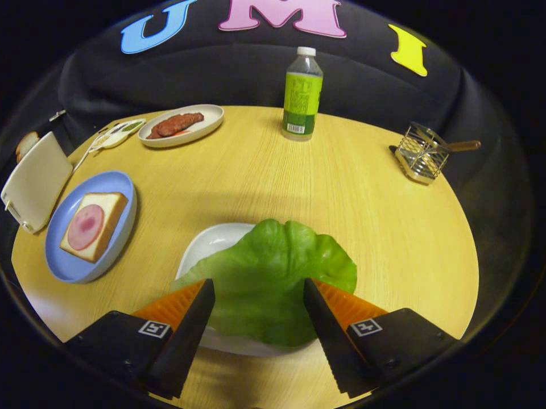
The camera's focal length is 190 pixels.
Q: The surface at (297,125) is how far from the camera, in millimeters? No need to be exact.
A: 314 mm
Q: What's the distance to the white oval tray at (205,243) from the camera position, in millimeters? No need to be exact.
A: 185 mm
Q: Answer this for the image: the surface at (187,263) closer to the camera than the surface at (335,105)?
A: yes
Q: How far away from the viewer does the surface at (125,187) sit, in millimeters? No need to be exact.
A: 217 mm
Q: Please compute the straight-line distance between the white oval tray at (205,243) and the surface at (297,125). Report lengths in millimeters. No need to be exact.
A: 278 mm
